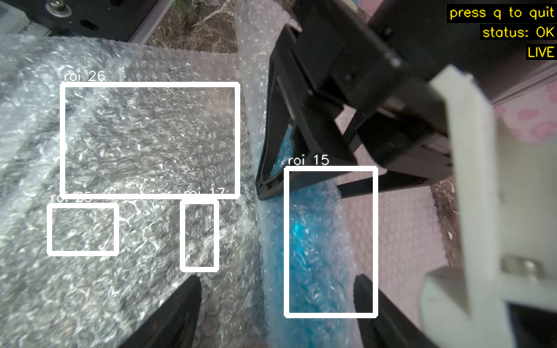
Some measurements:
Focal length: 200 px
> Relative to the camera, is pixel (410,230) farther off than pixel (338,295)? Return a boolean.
True
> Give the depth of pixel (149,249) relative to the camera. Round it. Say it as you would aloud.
Thirteen centimetres
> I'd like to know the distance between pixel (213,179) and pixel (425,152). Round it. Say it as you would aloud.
Fourteen centimetres
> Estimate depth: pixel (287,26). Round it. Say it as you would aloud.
Nine centimetres
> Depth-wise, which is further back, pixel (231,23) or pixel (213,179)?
Pixel (231,23)
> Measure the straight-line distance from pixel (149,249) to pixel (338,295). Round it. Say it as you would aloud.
Twelve centimetres
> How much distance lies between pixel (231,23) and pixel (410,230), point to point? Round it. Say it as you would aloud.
Thirty-one centimetres
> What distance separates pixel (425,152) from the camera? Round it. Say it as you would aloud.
Eight centimetres
